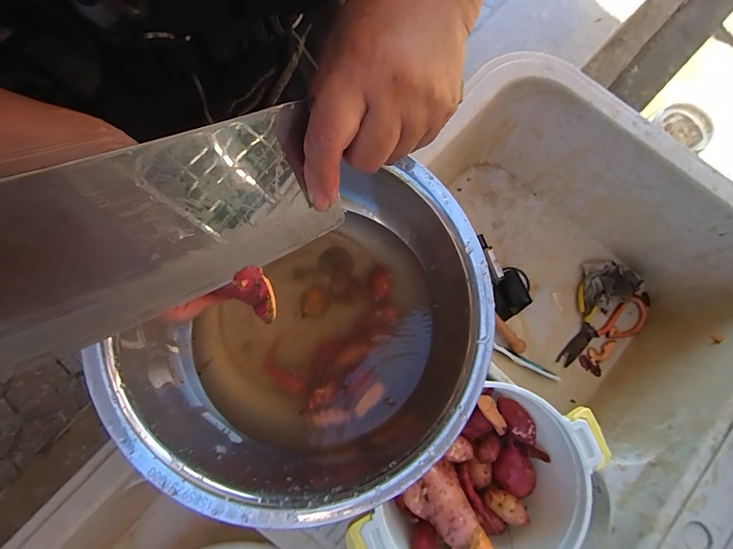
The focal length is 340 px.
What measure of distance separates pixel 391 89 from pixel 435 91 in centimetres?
2.6

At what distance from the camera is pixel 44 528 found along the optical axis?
0.351 m

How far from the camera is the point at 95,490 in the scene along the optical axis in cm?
35.8

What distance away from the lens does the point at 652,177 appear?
0.488 metres

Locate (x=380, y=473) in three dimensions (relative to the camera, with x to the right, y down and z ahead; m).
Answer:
(0.012, 0.172, 0.295)

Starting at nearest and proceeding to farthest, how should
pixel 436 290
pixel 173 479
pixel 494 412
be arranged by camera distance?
1. pixel 173 479
2. pixel 436 290
3. pixel 494 412

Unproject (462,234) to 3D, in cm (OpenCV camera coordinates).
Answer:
(9.0, -3.8, 32.0)

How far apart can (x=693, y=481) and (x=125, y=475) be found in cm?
62.7

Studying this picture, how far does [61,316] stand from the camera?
0.129 meters

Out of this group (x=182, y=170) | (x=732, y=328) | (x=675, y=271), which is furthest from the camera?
(x=675, y=271)

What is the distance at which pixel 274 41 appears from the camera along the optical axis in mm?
225

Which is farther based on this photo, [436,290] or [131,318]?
[436,290]

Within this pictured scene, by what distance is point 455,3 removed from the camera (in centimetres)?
17.6

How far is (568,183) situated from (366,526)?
60.6 centimetres

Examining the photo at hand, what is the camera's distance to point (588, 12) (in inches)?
56.54

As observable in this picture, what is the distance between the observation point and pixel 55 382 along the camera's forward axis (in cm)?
105.4

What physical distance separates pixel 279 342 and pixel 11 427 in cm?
124.0

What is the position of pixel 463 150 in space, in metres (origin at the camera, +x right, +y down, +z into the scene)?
(0.180, -0.229, 0.630)

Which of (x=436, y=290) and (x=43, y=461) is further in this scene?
(x=43, y=461)

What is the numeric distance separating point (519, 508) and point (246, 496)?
298 millimetres

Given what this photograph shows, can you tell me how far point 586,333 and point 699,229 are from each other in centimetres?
22.5

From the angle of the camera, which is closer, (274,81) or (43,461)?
(274,81)

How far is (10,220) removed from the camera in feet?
0.364
